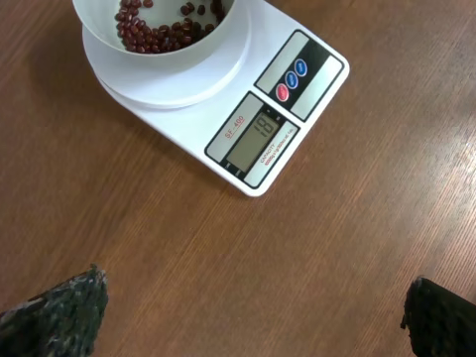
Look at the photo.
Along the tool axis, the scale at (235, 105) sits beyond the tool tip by 20.8 cm.
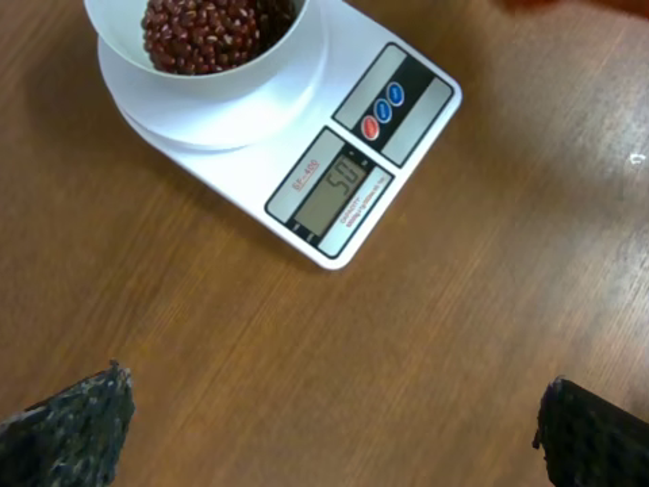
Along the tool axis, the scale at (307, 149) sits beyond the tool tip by 20.7 cm.
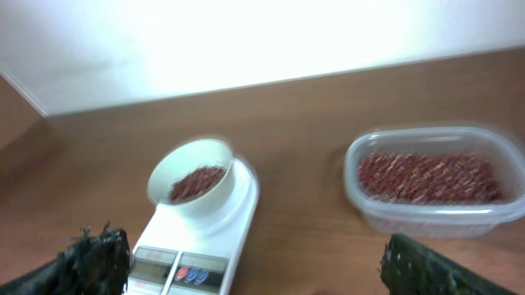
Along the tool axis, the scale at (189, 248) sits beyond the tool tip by 18.3 cm.
